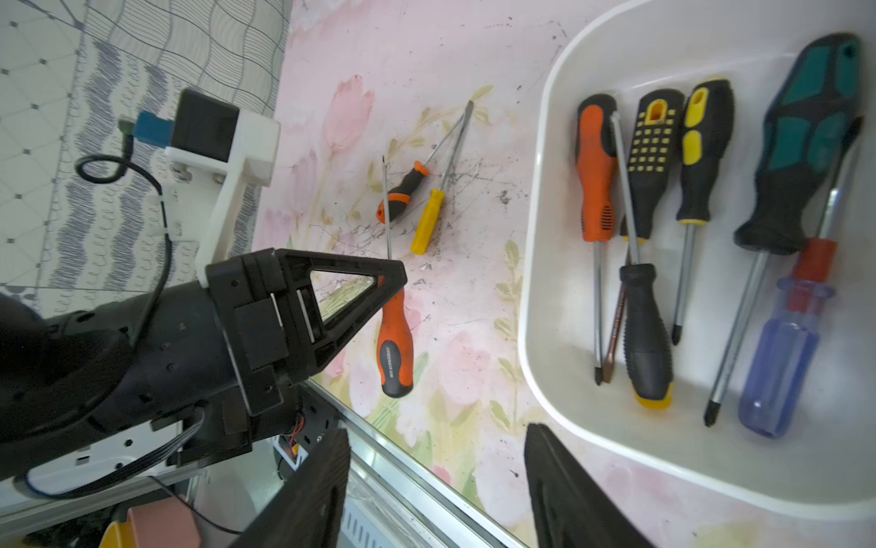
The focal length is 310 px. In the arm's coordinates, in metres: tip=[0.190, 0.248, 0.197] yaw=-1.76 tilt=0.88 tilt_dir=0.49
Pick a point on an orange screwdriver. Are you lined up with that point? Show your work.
Orange screwdriver: at (594, 143)
Going straight down, the gripper lands at: (565, 381)
Gap right in the picture ~ 0.030 m
Gap up in the picture ~ 0.155 m
Picture right, in the arm's axes = (cos(yaw), sin(yaw)) = (cos(-1.76), sin(-1.76)) = (-0.188, -0.982)
Picture up, in the arm's axes = (-sin(yaw), cos(yaw)) = (0.982, -0.188)
Move = gap right * picture right + gap up * picture up = 0.030 * (-0.188, -0.982) + 0.155 * (0.982, -0.188) = (0.147, -0.059) m
Target = tip + move = (0.190, 0.248) + (0.147, -0.059) = (0.337, 0.189) m
Distance to move = sqrt(0.147**2 + (-0.059)**2) = 0.158 m
Lined up (within 0.02 m)? 0.158 >= 0.02, so no
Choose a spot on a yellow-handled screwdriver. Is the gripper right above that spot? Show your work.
Yellow-handled screwdriver: at (433, 208)
Going straight down, the gripper lands at: (565, 381)
Gap right in the picture ~ -0.129 m
Gap up in the picture ~ 0.151 m
Picture right, in the arm's axes = (cos(yaw), sin(yaw)) = (cos(-1.76), sin(-1.76)) = (-0.188, -0.982)
Picture up, in the arm's axes = (-sin(yaw), cos(yaw)) = (0.982, -0.188)
Move = gap right * picture right + gap up * picture up = -0.129 * (-0.188, -0.982) + 0.151 * (0.982, -0.188) = (0.173, 0.098) m
Target = tip + move = (0.190, 0.248) + (0.173, 0.098) = (0.363, 0.346) m
Distance to move = sqrt(0.173**2 + 0.098**2) = 0.199 m
Lined up (within 0.02 m)? 0.199 >= 0.02, so no
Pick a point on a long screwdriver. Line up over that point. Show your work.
Long screwdriver: at (710, 103)
Going straight down, the gripper lands at: (565, 381)
Gap right in the picture ~ 0.094 m
Gap up in the picture ~ 0.159 m
Picture right, in the arm's axes = (cos(yaw), sin(yaw)) = (cos(-1.76), sin(-1.76)) = (-0.188, -0.982)
Picture up, in the arm's axes = (-sin(yaw), cos(yaw)) = (0.982, -0.188)
Move = gap right * picture right + gap up * picture up = 0.094 * (-0.188, -0.982) + 0.159 * (0.982, -0.188) = (0.138, -0.122) m
Target = tip + move = (0.190, 0.248) + (0.138, -0.122) = (0.328, 0.126) m
Distance to move = sqrt(0.138**2 + (-0.122)**2) = 0.184 m
Lined up already (within 0.02 m)? 0.184 >= 0.02, so no
